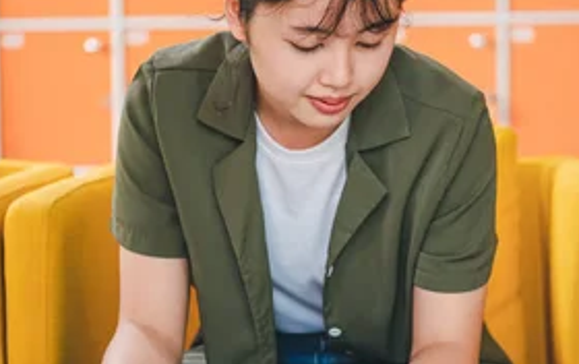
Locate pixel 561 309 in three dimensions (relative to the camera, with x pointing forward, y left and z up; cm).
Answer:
(210, -39, -18)

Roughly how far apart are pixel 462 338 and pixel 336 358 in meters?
0.22

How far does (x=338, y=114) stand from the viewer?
1.46 meters

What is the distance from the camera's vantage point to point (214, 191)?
167 cm

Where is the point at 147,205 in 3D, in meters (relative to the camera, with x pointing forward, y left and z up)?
(1.66, 0.16, -0.03)

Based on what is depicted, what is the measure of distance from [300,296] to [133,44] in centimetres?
318

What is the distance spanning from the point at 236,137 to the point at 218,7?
3.22 metres

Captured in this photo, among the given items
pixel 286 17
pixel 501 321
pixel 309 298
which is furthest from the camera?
pixel 501 321

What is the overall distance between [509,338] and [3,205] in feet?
2.50

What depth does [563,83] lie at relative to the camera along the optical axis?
4762 millimetres

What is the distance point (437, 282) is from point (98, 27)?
338 centimetres

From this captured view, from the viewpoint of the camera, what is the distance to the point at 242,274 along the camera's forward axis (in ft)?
5.46

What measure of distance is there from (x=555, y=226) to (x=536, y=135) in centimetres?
265

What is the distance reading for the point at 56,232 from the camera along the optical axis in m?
1.98

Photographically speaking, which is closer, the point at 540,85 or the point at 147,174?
the point at 147,174

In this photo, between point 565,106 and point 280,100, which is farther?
point 565,106

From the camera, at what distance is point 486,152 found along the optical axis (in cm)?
167

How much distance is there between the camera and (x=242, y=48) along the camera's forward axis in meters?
1.74

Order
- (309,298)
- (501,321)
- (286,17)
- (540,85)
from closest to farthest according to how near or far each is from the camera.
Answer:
1. (286,17)
2. (309,298)
3. (501,321)
4. (540,85)

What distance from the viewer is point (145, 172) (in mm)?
1689

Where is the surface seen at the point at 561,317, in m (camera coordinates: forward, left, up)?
(2.10, -0.39, -0.19)

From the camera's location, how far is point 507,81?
477 cm

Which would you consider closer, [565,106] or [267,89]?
[267,89]
